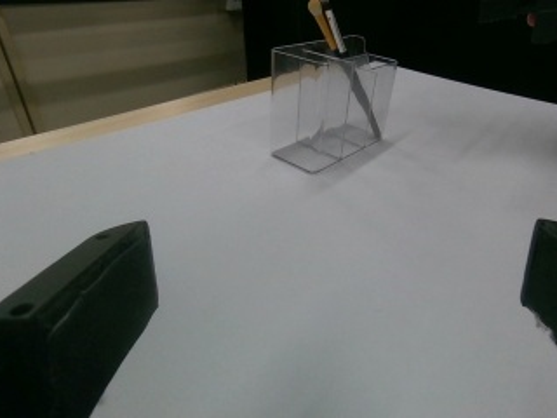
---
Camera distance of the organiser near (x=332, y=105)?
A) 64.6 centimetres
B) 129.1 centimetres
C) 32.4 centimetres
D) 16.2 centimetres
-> C
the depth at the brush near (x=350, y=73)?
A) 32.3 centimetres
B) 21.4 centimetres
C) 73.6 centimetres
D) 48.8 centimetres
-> A
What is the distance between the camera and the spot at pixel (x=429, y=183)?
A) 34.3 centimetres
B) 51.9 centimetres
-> A
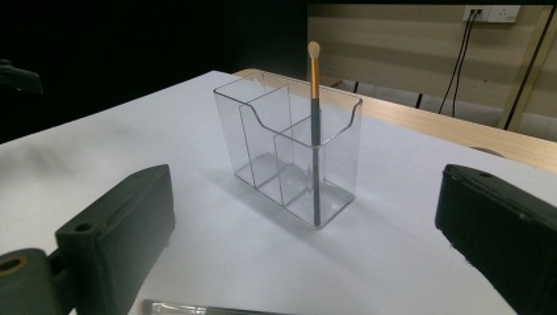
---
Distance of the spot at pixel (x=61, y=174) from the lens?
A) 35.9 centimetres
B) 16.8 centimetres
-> A
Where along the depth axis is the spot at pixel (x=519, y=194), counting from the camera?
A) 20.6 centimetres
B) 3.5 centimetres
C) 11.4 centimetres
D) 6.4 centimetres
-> D
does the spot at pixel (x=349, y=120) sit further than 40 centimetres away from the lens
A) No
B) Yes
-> A
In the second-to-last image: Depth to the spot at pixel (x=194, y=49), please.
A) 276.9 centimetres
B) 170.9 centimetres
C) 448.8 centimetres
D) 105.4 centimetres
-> B
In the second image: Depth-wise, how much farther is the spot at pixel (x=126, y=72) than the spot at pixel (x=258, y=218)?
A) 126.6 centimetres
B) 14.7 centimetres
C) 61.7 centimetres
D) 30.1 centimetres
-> C
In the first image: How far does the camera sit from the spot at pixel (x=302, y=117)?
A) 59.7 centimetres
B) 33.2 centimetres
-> B
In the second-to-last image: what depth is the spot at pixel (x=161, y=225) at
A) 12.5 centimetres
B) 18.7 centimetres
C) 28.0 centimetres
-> C
